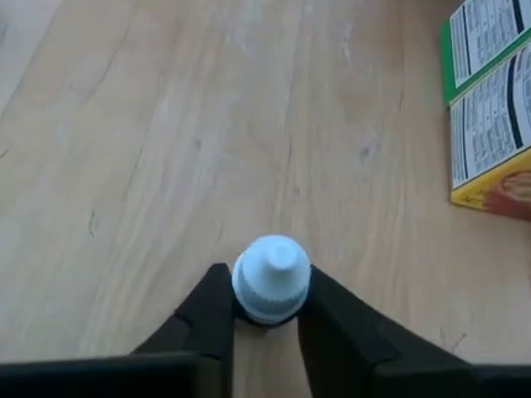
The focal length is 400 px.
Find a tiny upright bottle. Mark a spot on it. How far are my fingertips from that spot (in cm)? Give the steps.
Where the fingertips would meet: at (266, 279), depth ≈ 11.0 cm
Tiny upright bottle: at (271, 277), depth ≈ 8.1 cm
Ahead = object depth − fingertip depth = 8.1 − 11.0 = -2.9 cm
Right of the fingertips ≈ -0.2 cm
Down from the fingertips ≈ -0.5 cm
Distance = √(ahead² + right² + down²) = √((-2.9)² + (-0.2)² + (-0.5)²) = 2.9 cm
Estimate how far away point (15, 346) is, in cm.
10.4
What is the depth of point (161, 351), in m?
0.062
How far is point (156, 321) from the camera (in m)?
0.112
